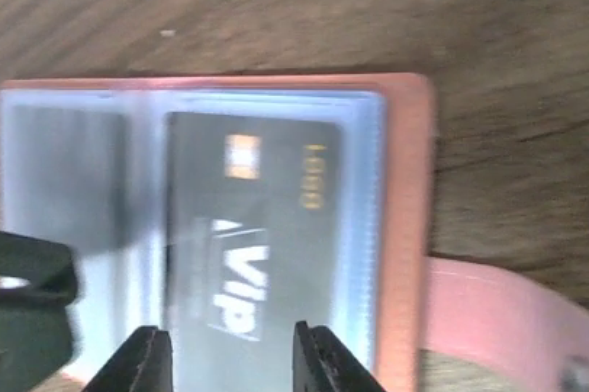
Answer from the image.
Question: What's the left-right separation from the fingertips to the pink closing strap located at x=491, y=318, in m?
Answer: 0.055 m to the right.

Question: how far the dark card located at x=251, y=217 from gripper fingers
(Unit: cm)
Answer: 5.4 cm.

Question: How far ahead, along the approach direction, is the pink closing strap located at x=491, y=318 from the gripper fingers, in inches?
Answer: 0.9 in.

